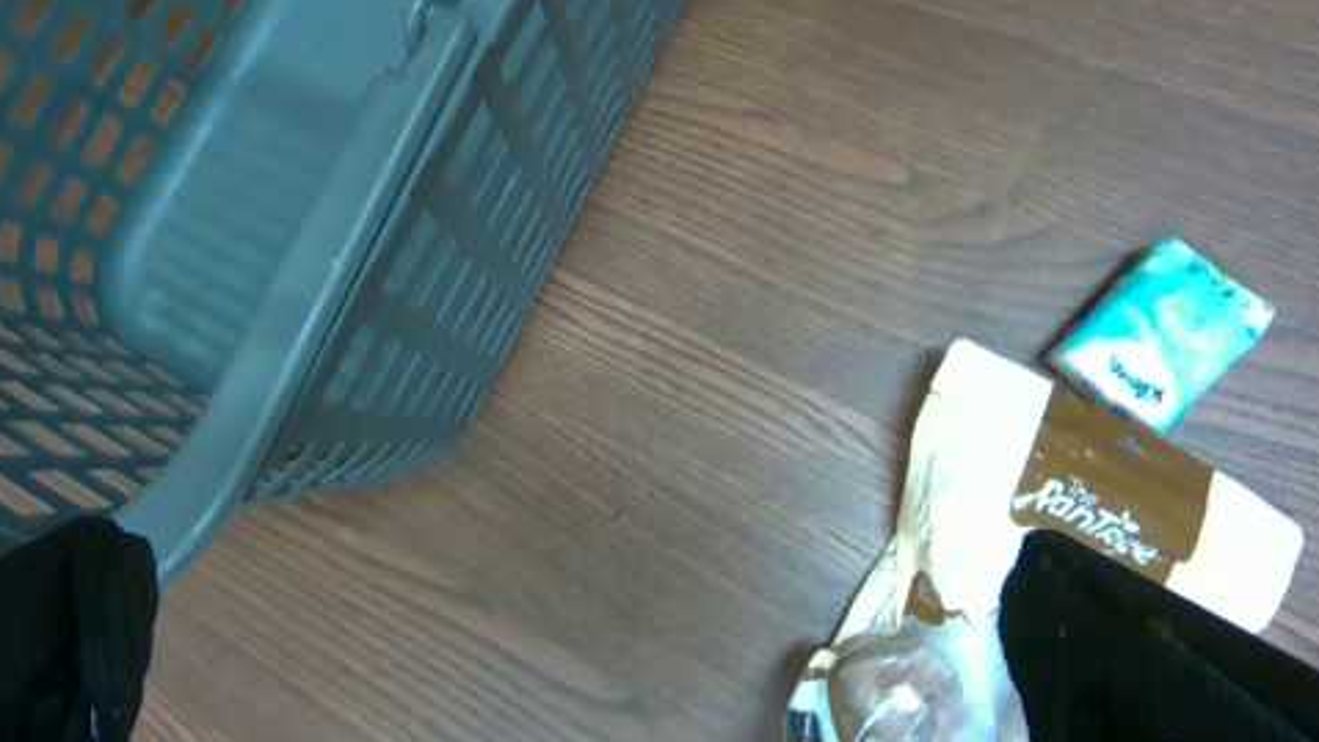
What would the small teal pack at (1176, 321) measure tip to tip?
Options: 11.0 cm | 16.3 cm | 7.5 cm | 24.0 cm
7.5 cm
